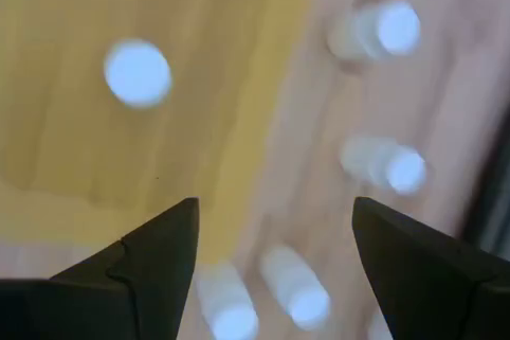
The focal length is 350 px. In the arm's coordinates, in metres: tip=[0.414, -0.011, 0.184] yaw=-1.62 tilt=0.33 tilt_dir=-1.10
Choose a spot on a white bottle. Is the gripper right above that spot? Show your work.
White bottle: at (298, 291)
Going straight down, the gripper lands at: (192, 130)
Gap right in the image ~ 0.071 m
Gap up in the image ~ -0.123 m
Image right, in the arm's axes = (cos(yaw), sin(yaw)) = (cos(-1.62), sin(-1.62)) = (-0.049, -0.999)
Image up, in the arm's axes = (-sin(yaw), cos(yaw)) = (0.999, -0.049)
Move = gap right * image right + gap up * image up = 0.071 * (-0.049, -0.999) + (-0.123) * (0.999, -0.049) = (-0.126, -0.065) m
Target = tip + move = (0.414, -0.011) + (-0.126, -0.065) = (0.288, -0.076) m
Length of the move = sqrt((-0.126)**2 + (-0.065)**2) = 0.142 m
Lined up (within 0.02 m)? 0.142 >= 0.02, so no
